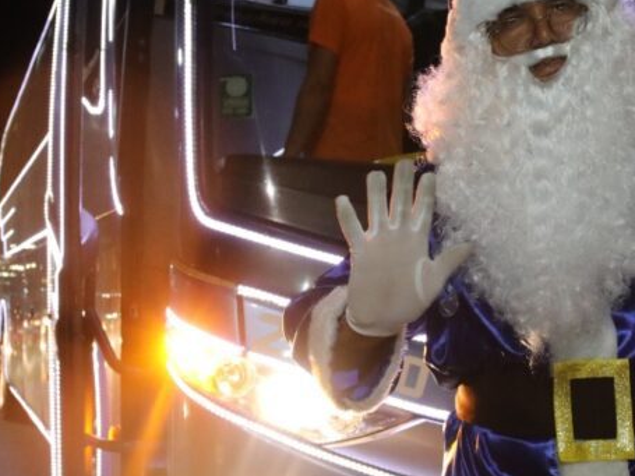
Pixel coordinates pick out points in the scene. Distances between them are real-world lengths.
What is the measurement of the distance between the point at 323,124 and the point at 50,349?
3238 millimetres

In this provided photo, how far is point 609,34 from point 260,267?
2.01m

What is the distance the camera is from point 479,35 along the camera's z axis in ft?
8.62

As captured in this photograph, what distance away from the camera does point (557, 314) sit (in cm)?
238

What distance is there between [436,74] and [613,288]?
0.62m

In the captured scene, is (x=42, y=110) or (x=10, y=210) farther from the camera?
(x=10, y=210)

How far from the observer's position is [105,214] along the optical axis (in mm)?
5494

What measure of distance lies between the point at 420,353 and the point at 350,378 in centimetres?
171

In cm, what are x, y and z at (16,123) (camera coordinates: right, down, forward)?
(-290, -110, 1313)

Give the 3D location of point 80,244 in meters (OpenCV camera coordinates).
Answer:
(-1.09, 0.03, 6.26)

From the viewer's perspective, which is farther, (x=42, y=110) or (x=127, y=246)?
(x=42, y=110)

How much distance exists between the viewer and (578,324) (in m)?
2.38

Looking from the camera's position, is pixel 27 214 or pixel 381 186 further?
pixel 27 214

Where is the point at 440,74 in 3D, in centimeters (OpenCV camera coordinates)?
(25, -33, 271)

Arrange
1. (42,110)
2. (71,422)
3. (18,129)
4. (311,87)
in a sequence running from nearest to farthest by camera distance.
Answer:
(311,87)
(71,422)
(42,110)
(18,129)

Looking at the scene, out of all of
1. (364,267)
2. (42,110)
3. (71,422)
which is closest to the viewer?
(364,267)

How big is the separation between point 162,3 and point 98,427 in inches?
74.7

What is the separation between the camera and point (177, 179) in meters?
4.60

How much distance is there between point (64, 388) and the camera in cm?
630

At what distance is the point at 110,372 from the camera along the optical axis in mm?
5530

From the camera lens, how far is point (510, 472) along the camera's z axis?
7.77 ft

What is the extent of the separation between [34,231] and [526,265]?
7.67 meters

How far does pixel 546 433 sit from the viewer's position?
2.36 meters
